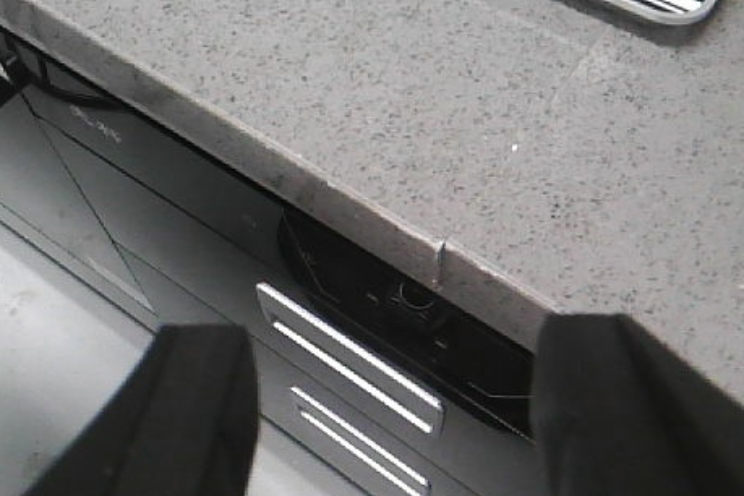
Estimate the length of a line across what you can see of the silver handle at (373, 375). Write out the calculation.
True span ≈ 18.0 cm
Endpoints: (258, 297), (442, 422)
Span in the image = √((442 − 258)² + (422 − 297)²) = 222 px
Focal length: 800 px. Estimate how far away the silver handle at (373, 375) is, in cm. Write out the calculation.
Distance = focal length × true span / span in the image = 800 × 18.0 / 222 = 64.9 cm
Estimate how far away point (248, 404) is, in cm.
11.5
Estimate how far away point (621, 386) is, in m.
0.101
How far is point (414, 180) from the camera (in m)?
0.346
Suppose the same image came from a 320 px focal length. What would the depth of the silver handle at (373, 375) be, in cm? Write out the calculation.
Distance = focal length × true span / span in the image = 320 × 18.0 / 222 = 25.9 cm
